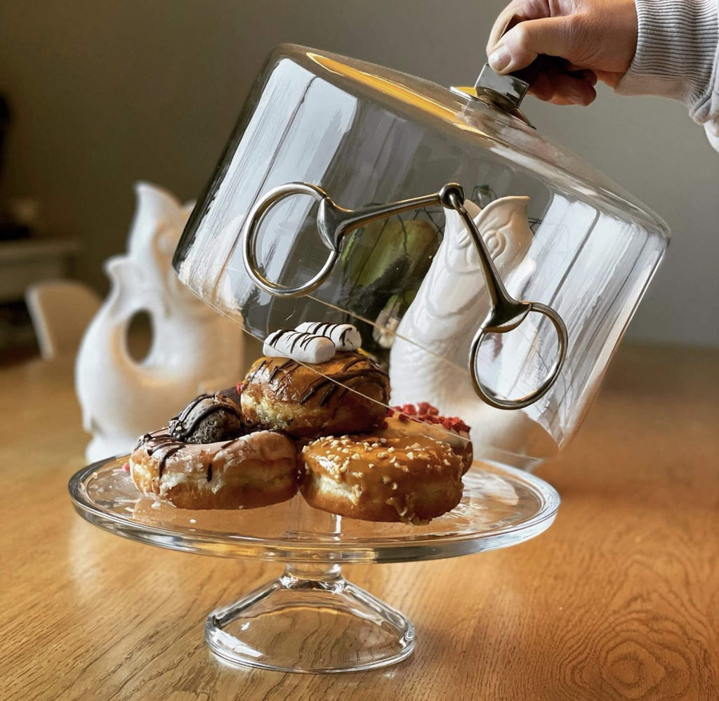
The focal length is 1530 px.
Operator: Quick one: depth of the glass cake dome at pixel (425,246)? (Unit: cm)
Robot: ~85.8 cm.
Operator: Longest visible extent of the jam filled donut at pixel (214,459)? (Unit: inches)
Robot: ~3.7 in.
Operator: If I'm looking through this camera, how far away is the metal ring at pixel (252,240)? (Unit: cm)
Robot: ~87.7 cm.
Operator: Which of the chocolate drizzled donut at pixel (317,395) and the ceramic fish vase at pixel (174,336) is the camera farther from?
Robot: The ceramic fish vase.
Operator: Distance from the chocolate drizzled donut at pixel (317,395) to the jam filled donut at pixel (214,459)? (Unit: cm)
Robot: ~7.8 cm.
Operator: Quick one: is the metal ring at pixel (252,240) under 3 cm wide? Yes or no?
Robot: No.
